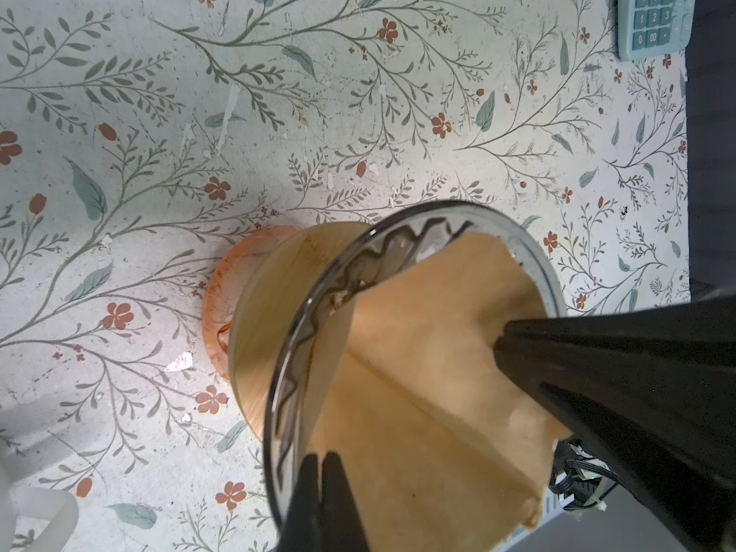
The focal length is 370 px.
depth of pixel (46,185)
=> 17.1 cm or so.
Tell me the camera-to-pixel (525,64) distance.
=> Depth: 34.1 cm.
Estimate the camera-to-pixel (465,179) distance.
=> 32.0 cm.
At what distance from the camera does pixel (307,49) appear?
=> About 23.6 cm from the camera.
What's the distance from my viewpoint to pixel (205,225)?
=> Looks like 21.5 cm.
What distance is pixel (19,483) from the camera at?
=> That's 17.8 cm.
